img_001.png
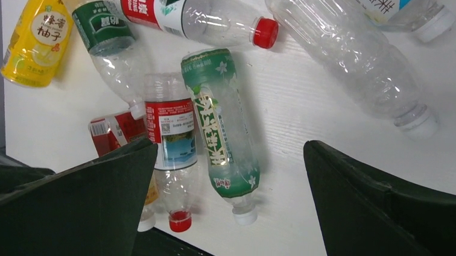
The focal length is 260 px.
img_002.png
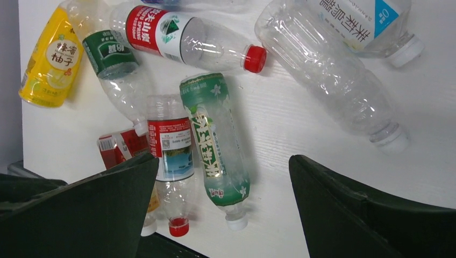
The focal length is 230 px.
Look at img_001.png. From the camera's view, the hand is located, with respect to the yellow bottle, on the right.
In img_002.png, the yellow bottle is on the left.
